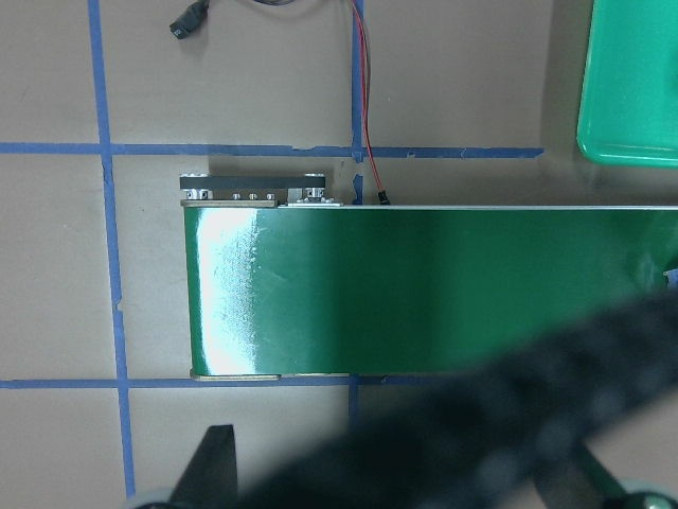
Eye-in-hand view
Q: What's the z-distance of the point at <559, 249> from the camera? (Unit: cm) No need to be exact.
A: About 44 centimetres from the camera.
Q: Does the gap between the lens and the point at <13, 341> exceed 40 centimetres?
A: Yes.
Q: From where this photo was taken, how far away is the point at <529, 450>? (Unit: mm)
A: The point at <529, 450> sits about 207 millimetres away.
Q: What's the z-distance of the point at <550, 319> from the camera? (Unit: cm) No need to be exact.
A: About 45 centimetres.
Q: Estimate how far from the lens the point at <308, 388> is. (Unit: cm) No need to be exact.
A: That's 52 centimetres.
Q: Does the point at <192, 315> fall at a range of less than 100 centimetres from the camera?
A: Yes.
